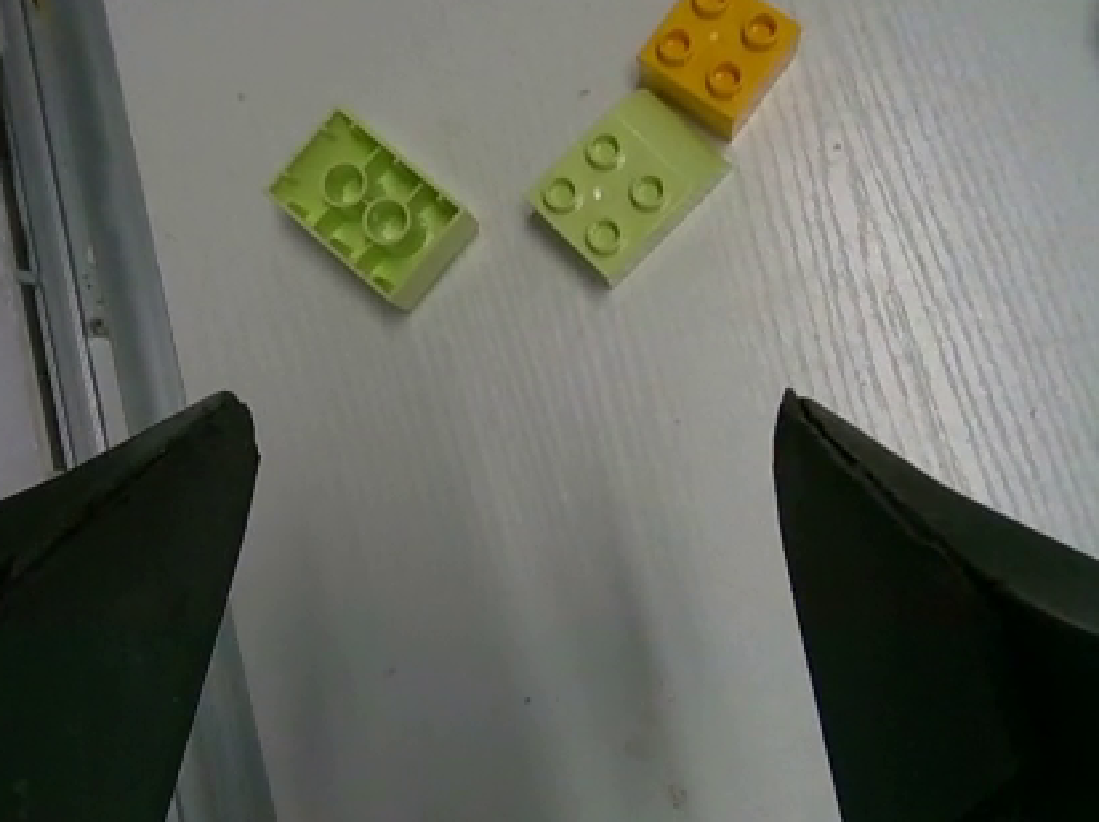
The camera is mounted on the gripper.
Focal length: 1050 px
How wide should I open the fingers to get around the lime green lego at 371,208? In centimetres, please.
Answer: roughly 3.2 cm
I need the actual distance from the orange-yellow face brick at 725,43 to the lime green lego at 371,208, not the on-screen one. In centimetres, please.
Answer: roughly 10.4 cm
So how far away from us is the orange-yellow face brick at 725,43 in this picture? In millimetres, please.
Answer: roughly 276 mm
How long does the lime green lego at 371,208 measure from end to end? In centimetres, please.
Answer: roughly 5.1 cm
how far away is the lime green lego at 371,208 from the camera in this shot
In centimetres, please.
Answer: roughly 27.9 cm
